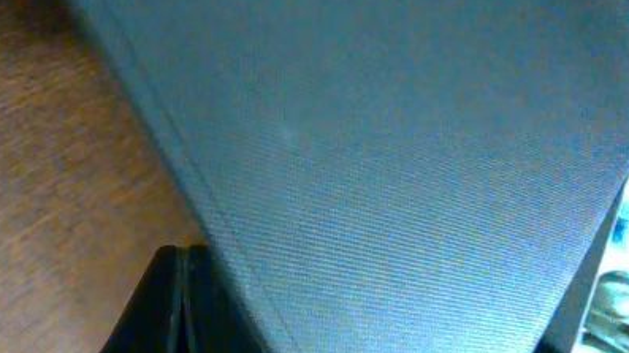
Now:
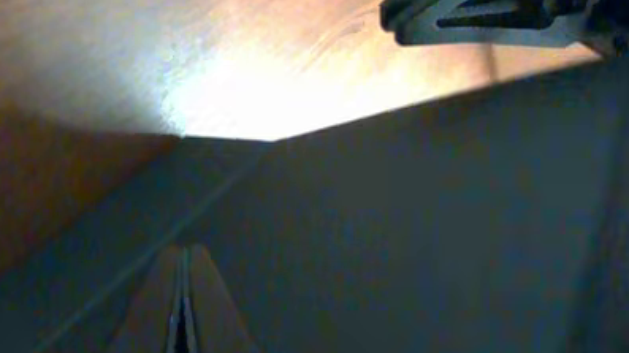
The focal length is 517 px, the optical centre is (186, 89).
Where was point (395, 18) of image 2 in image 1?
moved
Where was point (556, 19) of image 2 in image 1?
out of view
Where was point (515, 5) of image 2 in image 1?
out of view
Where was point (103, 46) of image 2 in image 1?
out of view
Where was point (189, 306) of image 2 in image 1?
on the gripper
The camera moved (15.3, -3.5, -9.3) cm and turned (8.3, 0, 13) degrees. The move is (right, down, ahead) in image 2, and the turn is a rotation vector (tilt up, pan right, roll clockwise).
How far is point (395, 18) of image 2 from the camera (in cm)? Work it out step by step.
Same point in image 1: it moved, so can't triangulate
Depth: about 21.4 cm
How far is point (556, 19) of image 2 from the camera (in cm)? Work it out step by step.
Same point in image 1: out of view, so can't triangulate
Depth: about 20.9 cm
